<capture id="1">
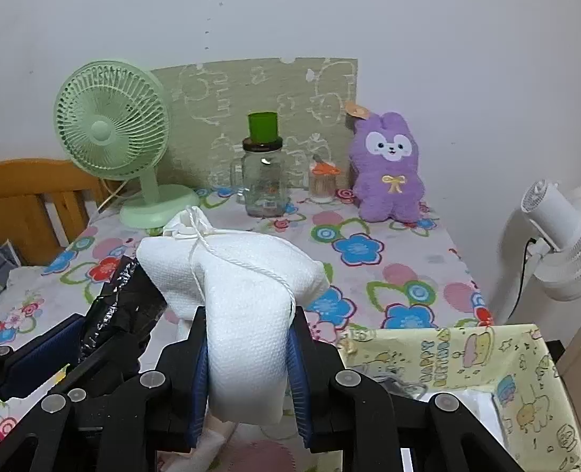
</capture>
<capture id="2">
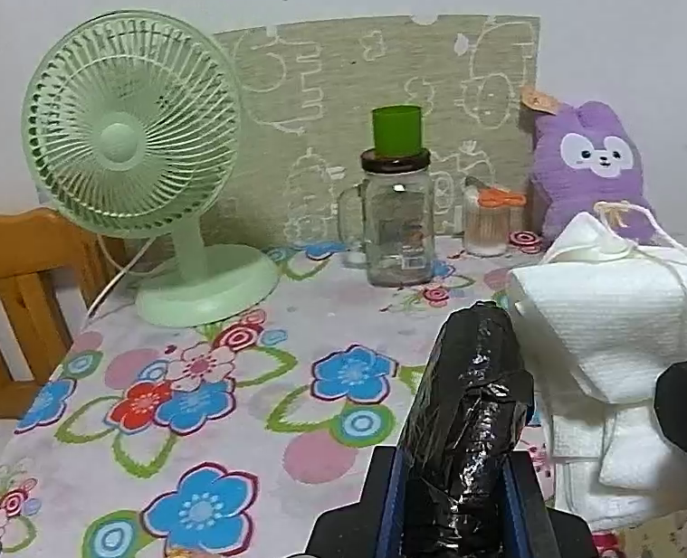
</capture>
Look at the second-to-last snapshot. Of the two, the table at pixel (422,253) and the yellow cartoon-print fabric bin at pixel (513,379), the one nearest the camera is the yellow cartoon-print fabric bin.
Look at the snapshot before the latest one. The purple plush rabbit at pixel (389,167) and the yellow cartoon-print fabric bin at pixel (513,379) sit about 0.41 metres from each other.
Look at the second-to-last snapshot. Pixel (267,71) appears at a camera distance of 0.59 metres.
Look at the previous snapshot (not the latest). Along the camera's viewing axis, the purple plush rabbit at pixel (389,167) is 0.56 metres out.
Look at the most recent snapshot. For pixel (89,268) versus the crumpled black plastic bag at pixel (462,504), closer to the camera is the crumpled black plastic bag at pixel (462,504).
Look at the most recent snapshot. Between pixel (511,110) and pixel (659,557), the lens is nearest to pixel (659,557).
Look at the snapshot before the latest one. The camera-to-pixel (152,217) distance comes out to 0.58 metres.
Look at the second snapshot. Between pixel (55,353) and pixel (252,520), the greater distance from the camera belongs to pixel (55,353).
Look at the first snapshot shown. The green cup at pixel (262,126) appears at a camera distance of 0.52 metres.
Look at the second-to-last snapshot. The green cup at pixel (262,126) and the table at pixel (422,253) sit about 0.33 metres from each other.
